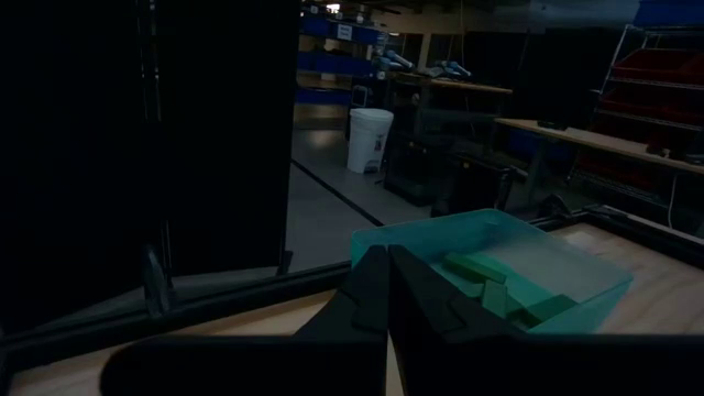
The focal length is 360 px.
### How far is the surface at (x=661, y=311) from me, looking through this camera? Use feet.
1.4

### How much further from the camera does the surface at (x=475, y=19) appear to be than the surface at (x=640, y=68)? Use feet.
5.7

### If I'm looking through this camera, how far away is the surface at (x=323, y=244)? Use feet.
7.4

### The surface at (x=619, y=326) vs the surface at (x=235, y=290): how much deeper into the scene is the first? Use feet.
0.2

